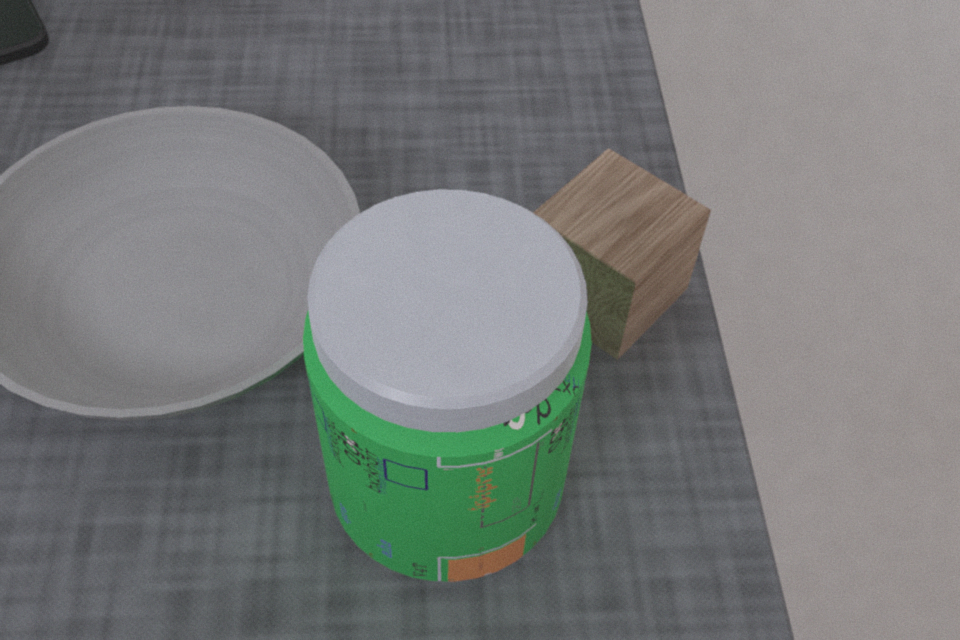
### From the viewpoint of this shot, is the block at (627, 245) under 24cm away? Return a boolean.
False

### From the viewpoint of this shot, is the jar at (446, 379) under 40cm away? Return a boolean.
True

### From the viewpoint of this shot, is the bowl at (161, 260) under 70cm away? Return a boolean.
True

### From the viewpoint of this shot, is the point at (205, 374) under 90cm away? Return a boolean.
True

